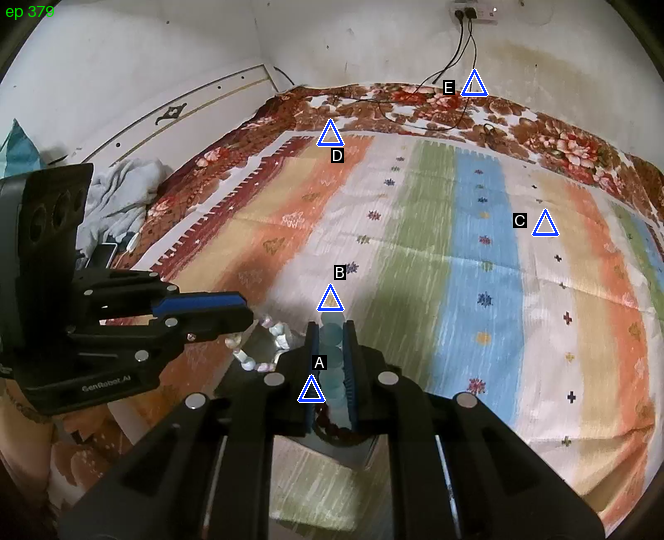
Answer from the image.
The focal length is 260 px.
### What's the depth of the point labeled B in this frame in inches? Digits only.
12.8

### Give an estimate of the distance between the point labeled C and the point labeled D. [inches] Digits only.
24.9

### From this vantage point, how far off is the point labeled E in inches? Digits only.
26.7

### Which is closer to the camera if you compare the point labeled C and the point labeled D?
point labeled C

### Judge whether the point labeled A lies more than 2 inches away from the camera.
Yes.

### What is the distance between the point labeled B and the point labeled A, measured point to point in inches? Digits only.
9.7

